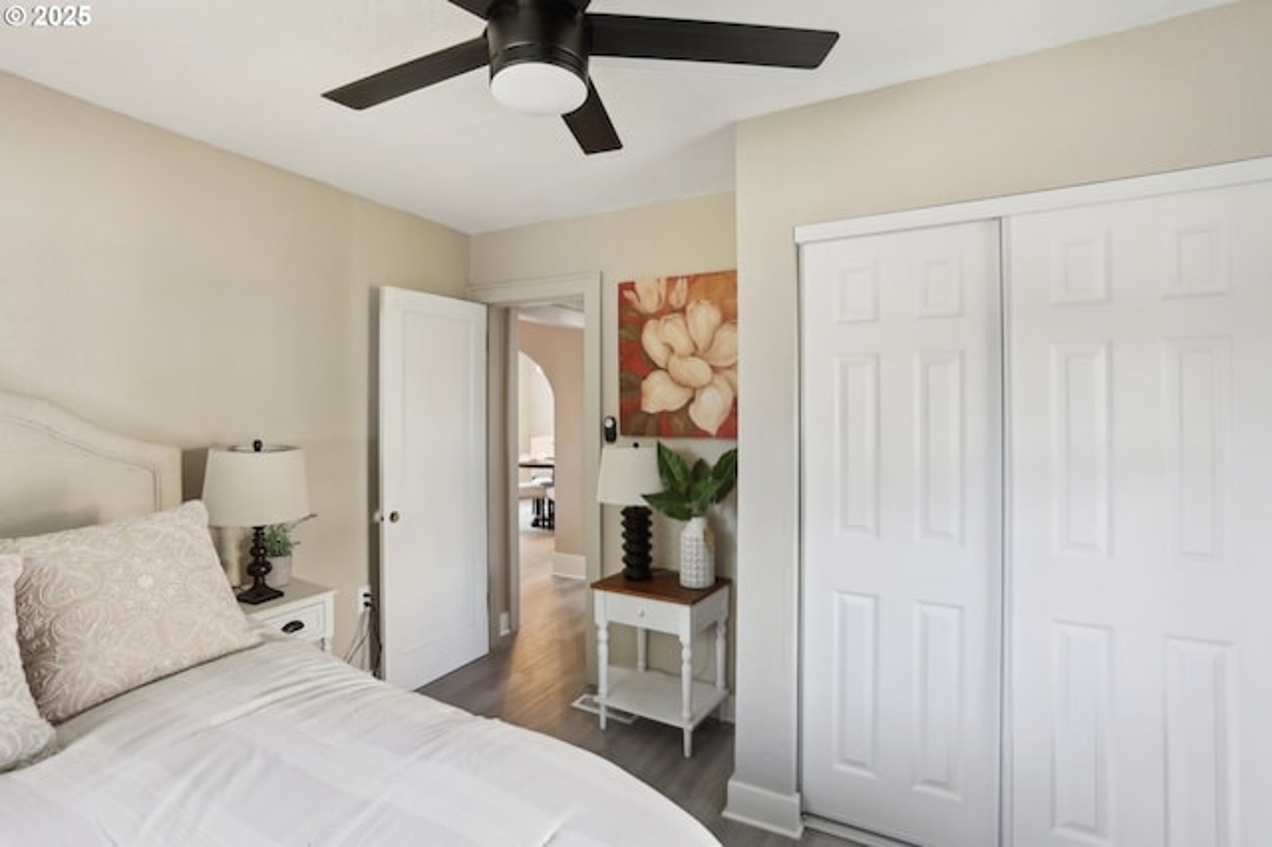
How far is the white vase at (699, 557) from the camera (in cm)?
274.6
